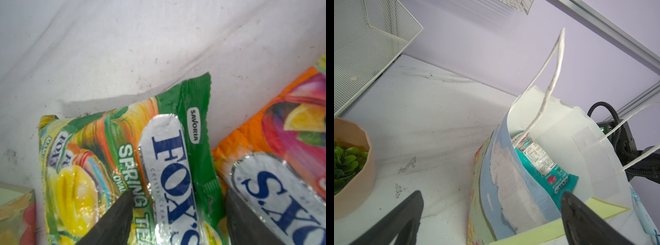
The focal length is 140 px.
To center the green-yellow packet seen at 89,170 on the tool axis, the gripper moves 2 inches to the left and 1 inch up.
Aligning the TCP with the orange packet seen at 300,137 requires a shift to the right.
